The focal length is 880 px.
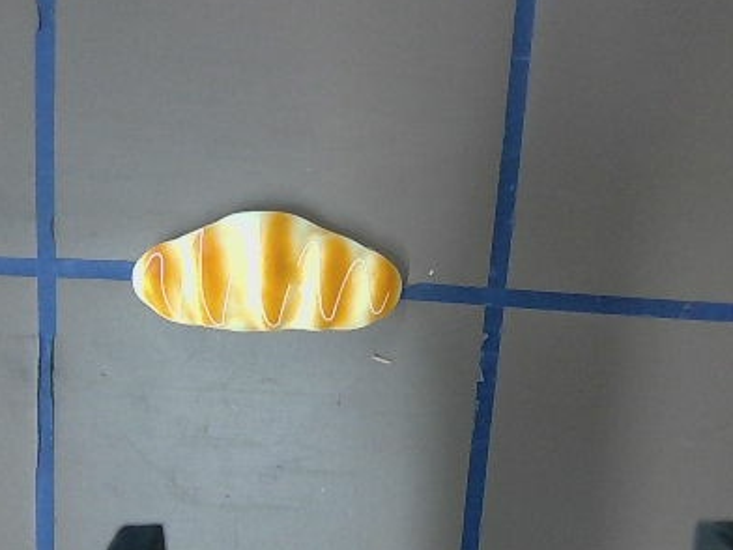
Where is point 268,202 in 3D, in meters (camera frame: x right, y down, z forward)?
(-0.051, -0.037, 0.460)

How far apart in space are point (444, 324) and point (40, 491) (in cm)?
24.6

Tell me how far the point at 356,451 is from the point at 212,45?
0.227m

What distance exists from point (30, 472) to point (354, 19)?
303mm

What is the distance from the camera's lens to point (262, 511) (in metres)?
0.485

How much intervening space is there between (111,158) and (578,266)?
250 millimetres

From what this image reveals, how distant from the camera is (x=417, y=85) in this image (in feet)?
1.472

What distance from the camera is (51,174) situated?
462 millimetres

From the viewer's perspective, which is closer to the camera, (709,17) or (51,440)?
(709,17)

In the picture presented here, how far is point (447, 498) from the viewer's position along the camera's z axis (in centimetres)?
48.0

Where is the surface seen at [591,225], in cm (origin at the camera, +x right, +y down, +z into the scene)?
(11.7, -2.5, 45.5)

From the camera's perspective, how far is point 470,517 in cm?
48.1

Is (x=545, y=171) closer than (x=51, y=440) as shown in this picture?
Yes

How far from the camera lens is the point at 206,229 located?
1.438 ft

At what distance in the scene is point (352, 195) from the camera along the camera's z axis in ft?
1.502

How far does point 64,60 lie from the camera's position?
0.454m

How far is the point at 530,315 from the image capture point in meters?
0.463

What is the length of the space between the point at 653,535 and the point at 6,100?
418mm

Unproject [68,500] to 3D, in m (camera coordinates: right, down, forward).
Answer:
(-0.169, 0.128, 0.488)
